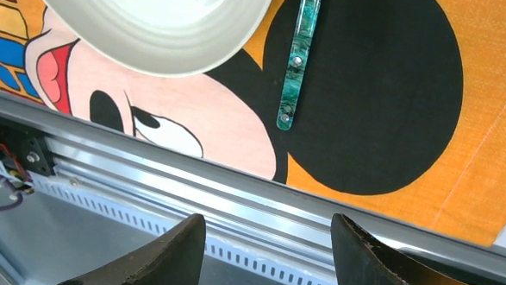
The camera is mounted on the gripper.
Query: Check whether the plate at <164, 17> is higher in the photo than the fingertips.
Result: Yes.
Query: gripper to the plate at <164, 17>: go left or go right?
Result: Left!
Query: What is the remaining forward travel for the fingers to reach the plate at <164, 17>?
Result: I'd say 15.7 cm.
